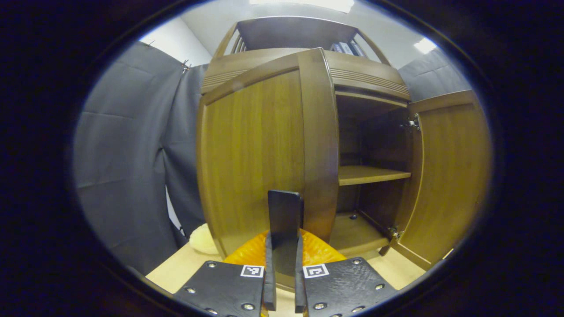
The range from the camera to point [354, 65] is 10.2 in.
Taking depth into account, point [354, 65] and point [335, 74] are 3.5 in apart.
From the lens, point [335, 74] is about 10.1 in away.
